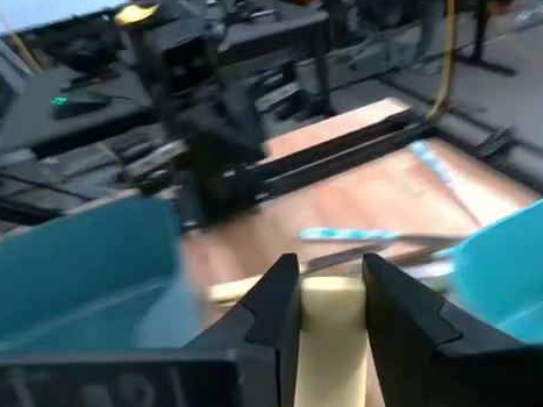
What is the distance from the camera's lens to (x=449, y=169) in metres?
0.533

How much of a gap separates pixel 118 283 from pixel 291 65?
1.040ft

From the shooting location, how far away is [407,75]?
3.010 metres

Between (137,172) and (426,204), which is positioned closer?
(137,172)

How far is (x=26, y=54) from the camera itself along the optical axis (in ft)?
8.546

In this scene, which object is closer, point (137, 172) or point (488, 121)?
point (137, 172)

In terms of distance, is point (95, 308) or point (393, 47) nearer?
point (95, 308)

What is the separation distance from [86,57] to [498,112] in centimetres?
232.5

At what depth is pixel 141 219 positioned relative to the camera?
425mm

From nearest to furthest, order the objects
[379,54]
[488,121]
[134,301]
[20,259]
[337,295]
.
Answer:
[337,295] → [20,259] → [134,301] → [488,121] → [379,54]

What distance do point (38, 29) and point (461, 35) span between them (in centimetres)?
341.4

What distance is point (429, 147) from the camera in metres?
0.588

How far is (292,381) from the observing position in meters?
0.080

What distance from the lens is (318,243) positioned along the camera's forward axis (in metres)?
0.472

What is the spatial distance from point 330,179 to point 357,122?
17.0 centimetres

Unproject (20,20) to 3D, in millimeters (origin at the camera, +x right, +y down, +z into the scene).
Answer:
(-1637, -1198, 2560)

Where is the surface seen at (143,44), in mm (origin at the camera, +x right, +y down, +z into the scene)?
(-107, -133, 323)

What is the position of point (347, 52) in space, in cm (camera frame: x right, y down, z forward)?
(66.1, -131.1, 322.2)

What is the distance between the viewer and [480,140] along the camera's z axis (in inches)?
21.62

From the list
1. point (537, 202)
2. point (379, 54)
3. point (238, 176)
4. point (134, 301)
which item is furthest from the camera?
point (379, 54)

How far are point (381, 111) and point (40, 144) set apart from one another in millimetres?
701

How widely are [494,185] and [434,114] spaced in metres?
2.127

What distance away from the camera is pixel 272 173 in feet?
1.973
